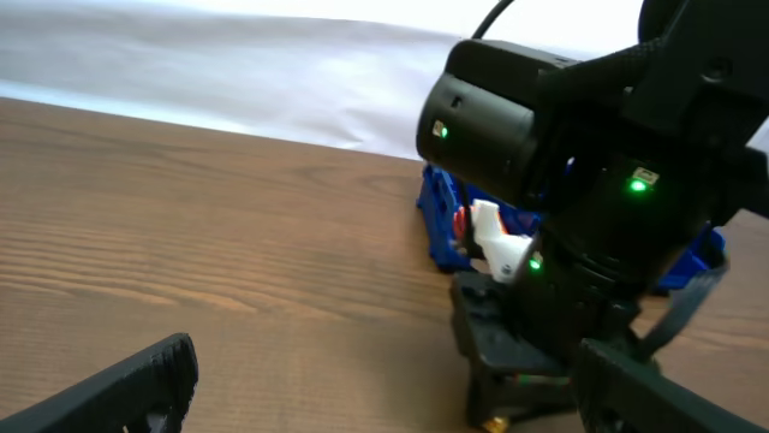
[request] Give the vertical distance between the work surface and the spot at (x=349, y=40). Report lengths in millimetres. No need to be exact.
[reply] Its height is 160 mm.
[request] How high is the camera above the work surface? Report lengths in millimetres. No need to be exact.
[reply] It's 247 mm up.
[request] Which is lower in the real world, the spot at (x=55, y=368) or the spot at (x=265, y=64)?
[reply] It's the spot at (x=55, y=368).
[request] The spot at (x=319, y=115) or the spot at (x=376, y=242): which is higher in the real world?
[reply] It's the spot at (x=319, y=115).
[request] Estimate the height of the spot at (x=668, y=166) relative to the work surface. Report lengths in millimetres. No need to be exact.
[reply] Its height is 208 mm.
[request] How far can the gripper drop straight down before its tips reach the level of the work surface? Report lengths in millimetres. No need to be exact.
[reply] The tips are 167 mm up.
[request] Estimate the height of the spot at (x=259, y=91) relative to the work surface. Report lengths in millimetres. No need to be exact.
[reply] Its height is 69 mm.
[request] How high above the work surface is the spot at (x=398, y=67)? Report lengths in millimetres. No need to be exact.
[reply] Its height is 138 mm.
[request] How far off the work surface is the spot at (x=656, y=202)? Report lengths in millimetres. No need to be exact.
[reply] Its height is 195 mm.
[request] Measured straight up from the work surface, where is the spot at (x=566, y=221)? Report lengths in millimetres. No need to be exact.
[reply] It's 172 mm up.
